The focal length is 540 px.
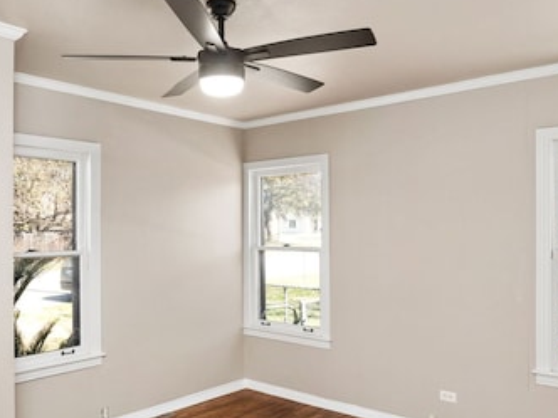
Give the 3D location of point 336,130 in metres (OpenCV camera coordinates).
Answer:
(0.49, -0.67, 4.71)

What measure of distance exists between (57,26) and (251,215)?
9.22 ft

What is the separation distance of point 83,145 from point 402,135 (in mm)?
2454

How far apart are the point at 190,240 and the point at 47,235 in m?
1.31

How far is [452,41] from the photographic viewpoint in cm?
315

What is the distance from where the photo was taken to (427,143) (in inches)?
165

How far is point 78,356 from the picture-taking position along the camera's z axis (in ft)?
12.9

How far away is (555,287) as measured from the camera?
3.62 meters

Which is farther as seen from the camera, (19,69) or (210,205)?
(210,205)

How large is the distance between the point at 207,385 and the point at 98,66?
2948 mm

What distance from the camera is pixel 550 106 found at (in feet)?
12.0

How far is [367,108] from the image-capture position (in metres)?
4.51

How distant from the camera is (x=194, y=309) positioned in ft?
15.8

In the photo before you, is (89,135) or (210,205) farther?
(210,205)

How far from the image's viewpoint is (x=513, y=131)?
3.79 meters

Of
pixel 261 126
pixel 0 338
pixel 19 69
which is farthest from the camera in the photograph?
pixel 261 126

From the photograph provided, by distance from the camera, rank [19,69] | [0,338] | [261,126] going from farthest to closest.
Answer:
1. [261,126]
2. [19,69]
3. [0,338]

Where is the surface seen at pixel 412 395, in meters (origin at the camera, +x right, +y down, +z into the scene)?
(1.03, 1.45, 4.17)

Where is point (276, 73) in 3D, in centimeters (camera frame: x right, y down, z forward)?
(-2, -66, 267)

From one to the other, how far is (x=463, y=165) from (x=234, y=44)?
1.92 m

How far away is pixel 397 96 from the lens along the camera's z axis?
4.32m

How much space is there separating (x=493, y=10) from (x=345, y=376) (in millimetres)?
3050

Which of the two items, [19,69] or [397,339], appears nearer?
[19,69]
